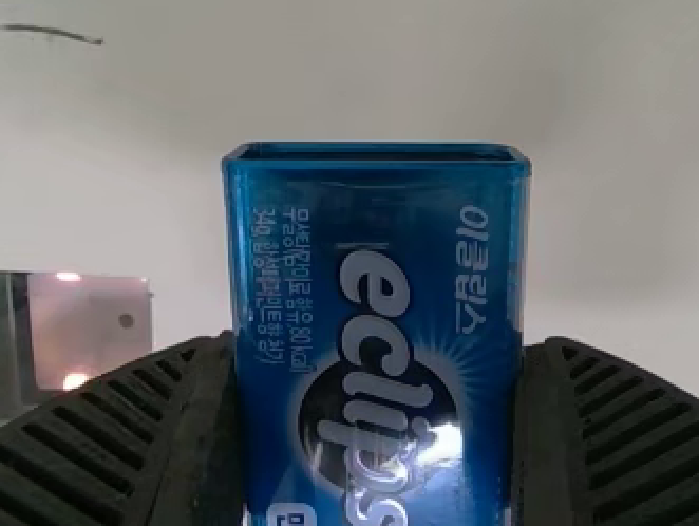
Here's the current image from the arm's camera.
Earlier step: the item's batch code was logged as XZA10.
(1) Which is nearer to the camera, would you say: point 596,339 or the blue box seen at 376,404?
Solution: The blue box seen at 376,404
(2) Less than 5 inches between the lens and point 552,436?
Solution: Yes
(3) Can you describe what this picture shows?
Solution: Two black ridged gripper fingers hold a shiny blue Eclipse container with Korean text in front of a pale surface, with part of a pinkish, reflective object at the left edge.
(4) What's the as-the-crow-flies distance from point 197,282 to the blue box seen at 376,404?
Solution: 4.2 inches
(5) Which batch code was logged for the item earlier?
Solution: XZA10
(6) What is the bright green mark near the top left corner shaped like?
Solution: The mark is dark, not green; it's a short, slightly curved line.
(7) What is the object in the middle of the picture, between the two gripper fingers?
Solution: A blue Eclipse container
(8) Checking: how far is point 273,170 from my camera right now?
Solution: 4.1 inches
